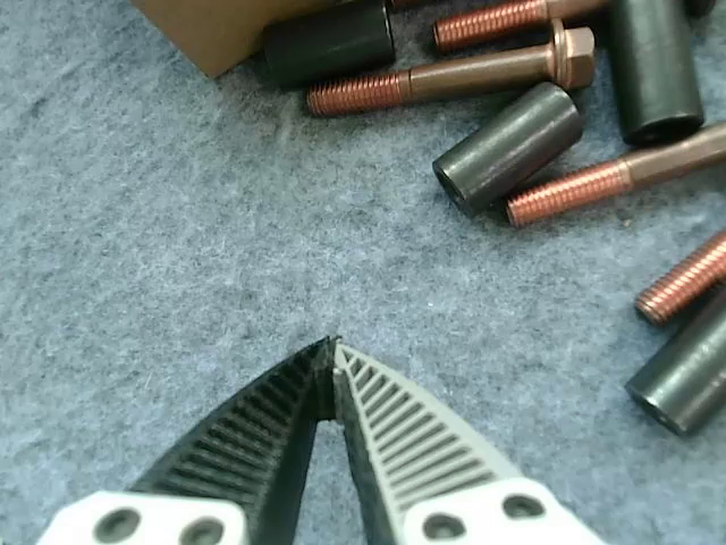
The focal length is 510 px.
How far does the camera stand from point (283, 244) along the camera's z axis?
14.8 cm

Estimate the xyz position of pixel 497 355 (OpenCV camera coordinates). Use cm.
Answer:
(3.5, 2.2, 13.3)

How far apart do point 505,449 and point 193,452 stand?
7.9 centimetres

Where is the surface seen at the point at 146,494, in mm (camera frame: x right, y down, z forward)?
(-33, 33, 77)

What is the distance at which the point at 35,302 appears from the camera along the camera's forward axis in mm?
162

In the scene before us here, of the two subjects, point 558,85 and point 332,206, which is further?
point 332,206

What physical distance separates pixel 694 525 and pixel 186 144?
0.555 ft

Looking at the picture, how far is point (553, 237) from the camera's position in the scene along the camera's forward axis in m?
0.133

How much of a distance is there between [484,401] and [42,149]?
0.520ft

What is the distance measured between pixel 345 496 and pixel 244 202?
0.087m

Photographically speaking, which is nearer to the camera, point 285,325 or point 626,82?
point 626,82

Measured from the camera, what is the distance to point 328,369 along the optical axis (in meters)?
0.117

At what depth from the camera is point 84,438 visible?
15.3 centimetres

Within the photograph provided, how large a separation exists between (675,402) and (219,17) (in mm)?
143

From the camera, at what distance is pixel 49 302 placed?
161 millimetres

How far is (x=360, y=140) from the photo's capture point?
14.7 cm

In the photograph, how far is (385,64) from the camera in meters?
0.142

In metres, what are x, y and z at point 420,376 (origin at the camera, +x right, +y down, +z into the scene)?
(0.015, 0.028, 0.136)

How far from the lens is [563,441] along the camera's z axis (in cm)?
12.8
